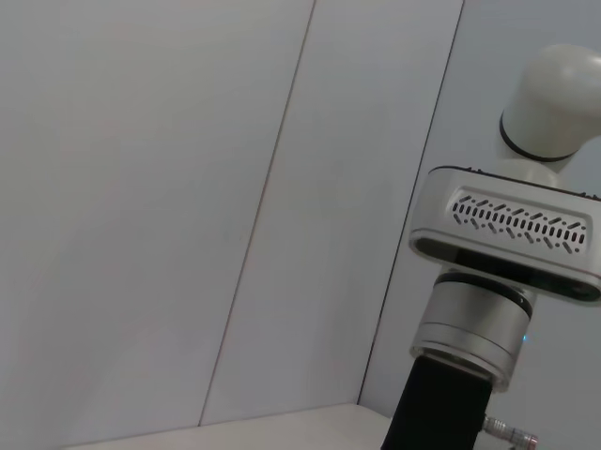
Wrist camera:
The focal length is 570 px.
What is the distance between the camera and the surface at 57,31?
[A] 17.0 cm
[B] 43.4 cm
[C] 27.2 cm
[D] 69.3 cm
B
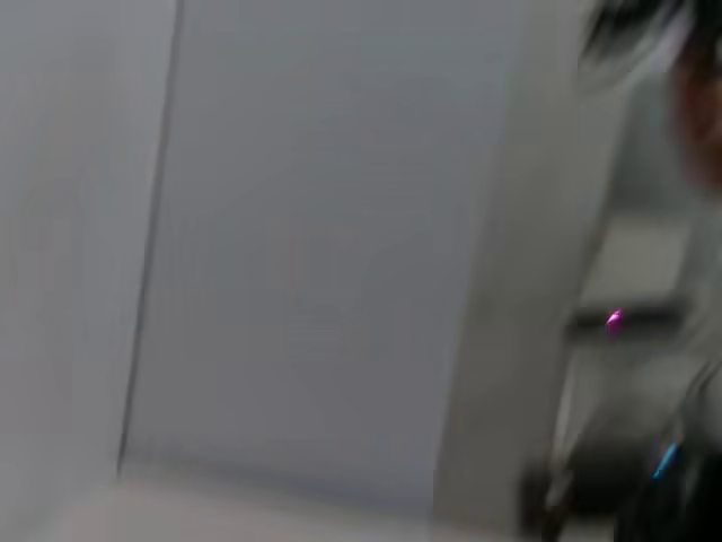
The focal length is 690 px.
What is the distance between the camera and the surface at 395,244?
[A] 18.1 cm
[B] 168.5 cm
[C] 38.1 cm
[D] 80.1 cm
D
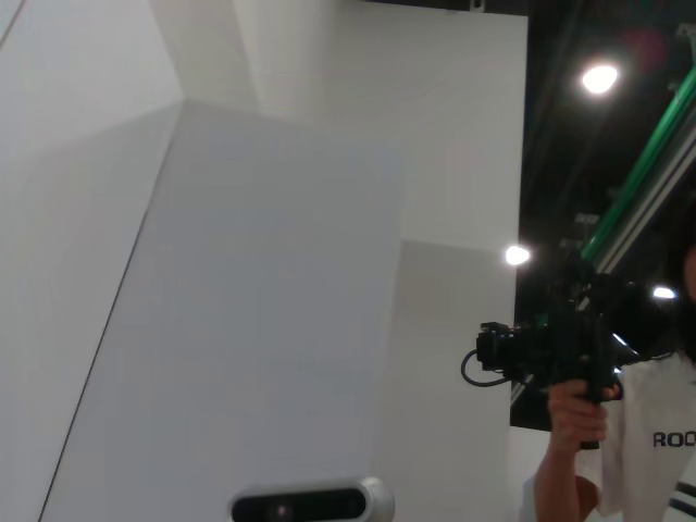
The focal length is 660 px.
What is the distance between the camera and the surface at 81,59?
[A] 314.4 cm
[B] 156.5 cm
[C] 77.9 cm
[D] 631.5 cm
C
